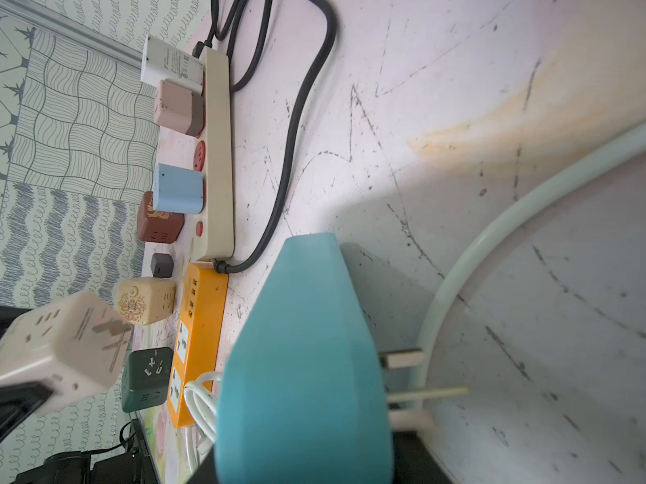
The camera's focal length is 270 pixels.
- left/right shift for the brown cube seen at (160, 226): 24 cm left
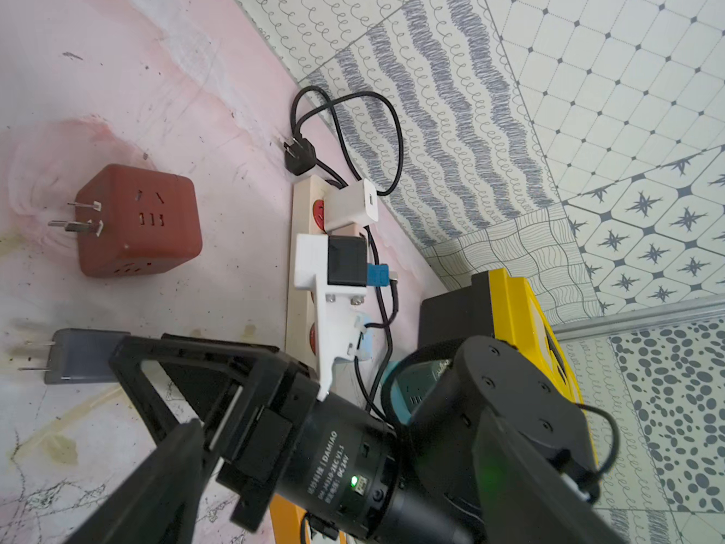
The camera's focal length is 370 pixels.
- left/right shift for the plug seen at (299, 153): 5 cm left
